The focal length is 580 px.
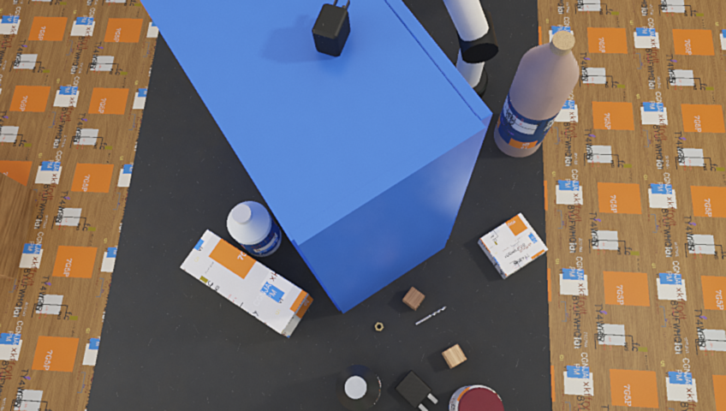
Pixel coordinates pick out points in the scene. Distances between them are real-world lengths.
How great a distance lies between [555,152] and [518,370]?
1.26 metres

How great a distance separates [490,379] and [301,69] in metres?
0.62

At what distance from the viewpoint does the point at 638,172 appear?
201.8 centimetres

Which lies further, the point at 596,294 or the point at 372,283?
the point at 596,294

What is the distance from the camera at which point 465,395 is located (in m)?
0.84

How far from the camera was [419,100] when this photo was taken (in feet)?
1.89

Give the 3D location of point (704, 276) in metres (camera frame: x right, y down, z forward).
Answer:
(1.109, 0.230, 1.900)

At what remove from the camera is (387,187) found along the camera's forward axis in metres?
0.55

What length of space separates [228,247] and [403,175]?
1.677 ft

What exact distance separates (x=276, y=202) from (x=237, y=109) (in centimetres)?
10.8

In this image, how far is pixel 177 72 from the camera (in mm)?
1169

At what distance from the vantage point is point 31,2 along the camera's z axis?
7.767 ft

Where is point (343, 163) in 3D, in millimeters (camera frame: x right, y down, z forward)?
(-18, -40, 559)

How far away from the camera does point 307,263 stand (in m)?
0.64

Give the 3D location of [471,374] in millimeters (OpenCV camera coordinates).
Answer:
(179, 279, 965)

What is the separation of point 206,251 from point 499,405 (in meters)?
0.52

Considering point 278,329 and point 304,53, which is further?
point 278,329

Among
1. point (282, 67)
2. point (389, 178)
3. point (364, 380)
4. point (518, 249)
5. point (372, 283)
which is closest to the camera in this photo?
point (389, 178)

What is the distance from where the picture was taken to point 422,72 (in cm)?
58.5

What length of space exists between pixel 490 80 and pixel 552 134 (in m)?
1.04

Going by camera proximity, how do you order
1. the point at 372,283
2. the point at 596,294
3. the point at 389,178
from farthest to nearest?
1. the point at 596,294
2. the point at 372,283
3. the point at 389,178

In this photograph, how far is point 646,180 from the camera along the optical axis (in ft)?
6.59

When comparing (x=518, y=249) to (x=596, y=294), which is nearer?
(x=518, y=249)
